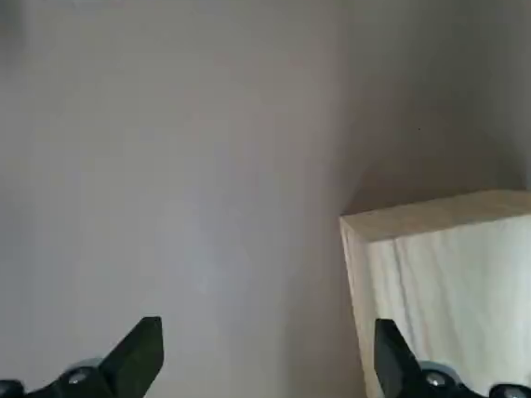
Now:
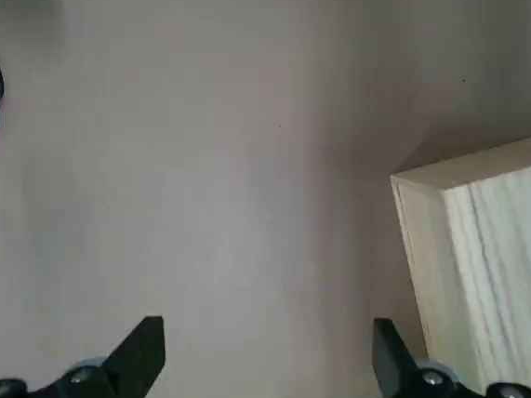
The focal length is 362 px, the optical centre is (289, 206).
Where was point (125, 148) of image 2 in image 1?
[73, 165]
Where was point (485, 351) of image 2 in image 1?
out of view
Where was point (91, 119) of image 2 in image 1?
[42, 134]
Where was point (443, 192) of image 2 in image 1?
[368, 245]
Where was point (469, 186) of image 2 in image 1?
[394, 241]
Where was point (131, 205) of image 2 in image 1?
[75, 223]
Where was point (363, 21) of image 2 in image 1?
[322, 62]
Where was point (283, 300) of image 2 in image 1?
[222, 334]
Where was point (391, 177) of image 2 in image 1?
[340, 218]
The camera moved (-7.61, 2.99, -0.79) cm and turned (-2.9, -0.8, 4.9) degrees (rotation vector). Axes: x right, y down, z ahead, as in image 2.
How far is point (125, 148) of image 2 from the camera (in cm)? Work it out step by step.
Same point in image 1: (73, 165)
Lens distortion: small
With the camera's turn undone = (73, 165) rotated by (2.9, 0.8, -4.9) degrees = (75, 165)
Shift in x = 75 - 125 = -50 px
Pixels from centre = 75 - 289 = -214 px
Depth = (focal length * move right - pixels from centre * move ahead) / shift = (362 * (-7.61) - (-214) * (-0.79)) / (-50) = (-2754.82 - 169.06) / (-50) = -2923.88 / (-50) = 58.5 cm
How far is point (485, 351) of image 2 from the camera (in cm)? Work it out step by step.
Same point in image 1: out of view, so can't triangulate
Estimated depth: about 41.9 cm
